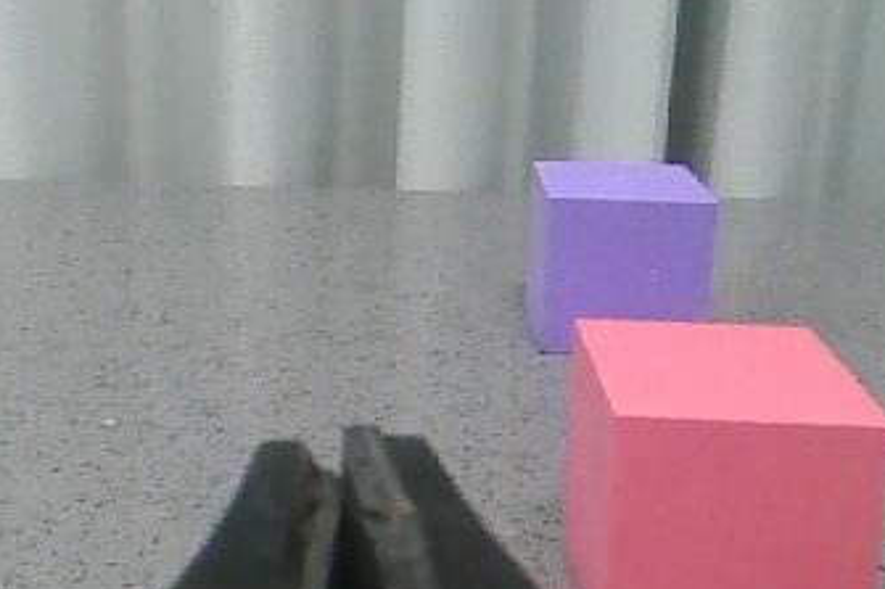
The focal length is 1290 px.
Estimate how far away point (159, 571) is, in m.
0.328
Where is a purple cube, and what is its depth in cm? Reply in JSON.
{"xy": [624, 233], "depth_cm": 46.9}
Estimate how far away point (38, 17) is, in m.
0.710
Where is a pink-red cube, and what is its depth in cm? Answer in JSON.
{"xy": [730, 447], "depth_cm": 28.1}
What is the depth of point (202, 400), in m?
0.432
